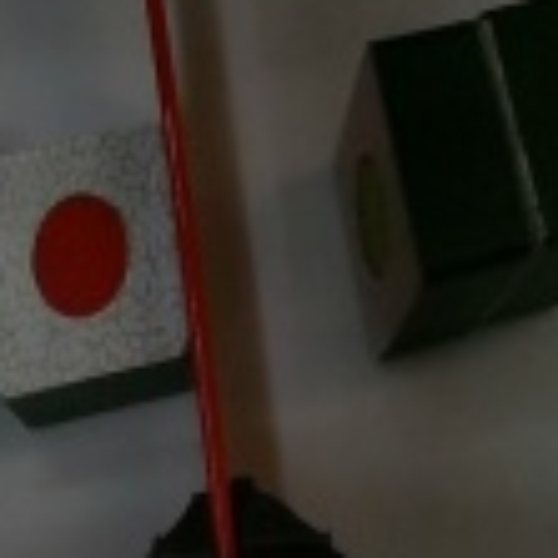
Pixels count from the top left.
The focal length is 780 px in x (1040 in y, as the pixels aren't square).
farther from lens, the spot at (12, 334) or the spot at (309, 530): spot at (12, 334)
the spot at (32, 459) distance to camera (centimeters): 15.2
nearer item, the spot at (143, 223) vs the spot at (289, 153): spot at (143, 223)
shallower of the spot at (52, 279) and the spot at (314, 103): spot at (52, 279)
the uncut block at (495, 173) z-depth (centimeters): 13.3
